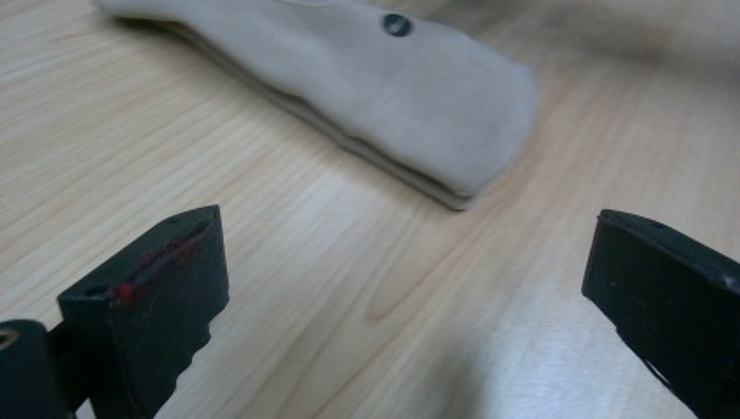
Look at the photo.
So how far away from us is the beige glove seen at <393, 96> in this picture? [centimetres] 16.9 centimetres from the camera.
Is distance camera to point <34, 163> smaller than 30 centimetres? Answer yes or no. yes
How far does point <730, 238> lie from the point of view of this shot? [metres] It's roughly 0.158 metres from the lens.
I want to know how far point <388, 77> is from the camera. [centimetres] Its depth is about 17.2 centimetres.
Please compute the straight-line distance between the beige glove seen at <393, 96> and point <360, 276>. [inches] It comes to 3.3 inches.
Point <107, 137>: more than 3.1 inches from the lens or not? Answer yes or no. yes
